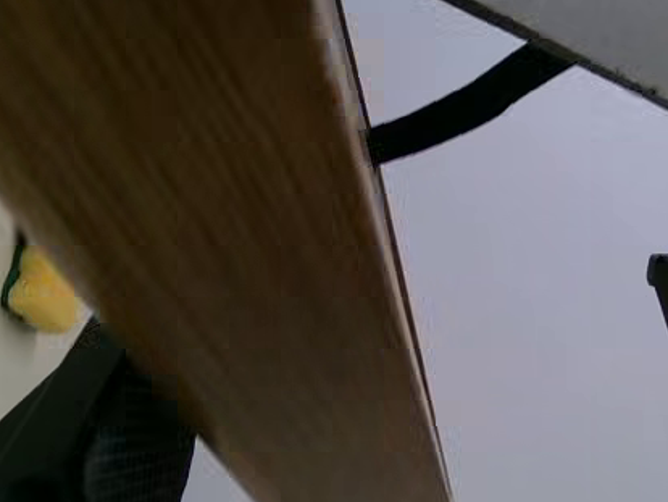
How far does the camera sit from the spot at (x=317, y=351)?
Approximately 0.070 m.

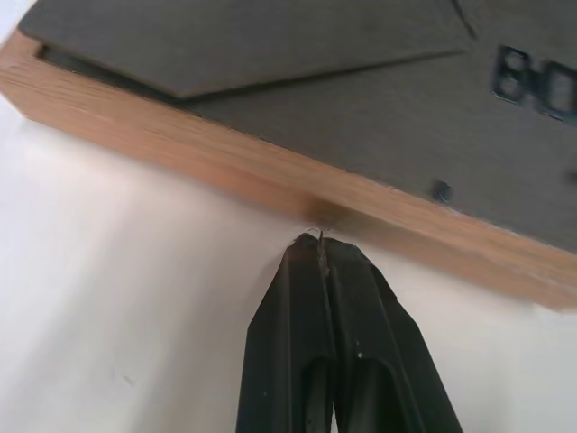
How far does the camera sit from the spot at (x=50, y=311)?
Approximately 0.090 m.

